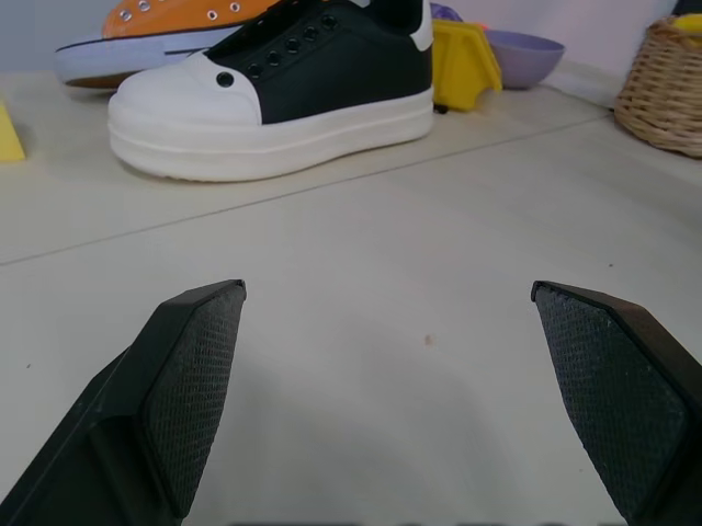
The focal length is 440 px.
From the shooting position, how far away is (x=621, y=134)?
0.452m

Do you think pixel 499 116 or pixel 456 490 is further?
pixel 499 116

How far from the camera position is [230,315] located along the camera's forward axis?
0.311 ft

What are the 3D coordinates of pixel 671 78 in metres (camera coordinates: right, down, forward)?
(0.289, -0.168, 0.387)

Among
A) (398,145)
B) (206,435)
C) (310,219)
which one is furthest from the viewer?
(398,145)

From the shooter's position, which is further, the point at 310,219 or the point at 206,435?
the point at 310,219

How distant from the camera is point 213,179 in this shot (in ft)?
0.924

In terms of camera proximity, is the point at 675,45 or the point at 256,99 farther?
the point at 675,45

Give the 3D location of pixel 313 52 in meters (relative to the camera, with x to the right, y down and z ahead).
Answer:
(-0.025, -0.141, 0.286)

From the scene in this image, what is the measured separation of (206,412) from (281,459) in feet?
0.223

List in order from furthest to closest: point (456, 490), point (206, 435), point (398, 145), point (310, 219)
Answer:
1. point (398, 145)
2. point (310, 219)
3. point (456, 490)
4. point (206, 435)

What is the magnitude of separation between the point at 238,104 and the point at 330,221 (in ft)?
0.313

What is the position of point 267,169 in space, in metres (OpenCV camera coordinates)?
(-0.056, -0.064, 0.290)

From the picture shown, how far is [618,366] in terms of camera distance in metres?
0.071

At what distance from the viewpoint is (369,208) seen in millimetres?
275

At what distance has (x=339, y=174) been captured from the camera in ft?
1.015

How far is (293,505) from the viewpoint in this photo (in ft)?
0.414

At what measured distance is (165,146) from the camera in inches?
10.59

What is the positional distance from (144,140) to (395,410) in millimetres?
225

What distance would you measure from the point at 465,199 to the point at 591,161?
0.166 m

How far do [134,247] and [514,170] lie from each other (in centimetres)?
28.0

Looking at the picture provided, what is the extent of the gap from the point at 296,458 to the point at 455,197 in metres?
0.212

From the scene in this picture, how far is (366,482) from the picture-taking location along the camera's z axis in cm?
13.4
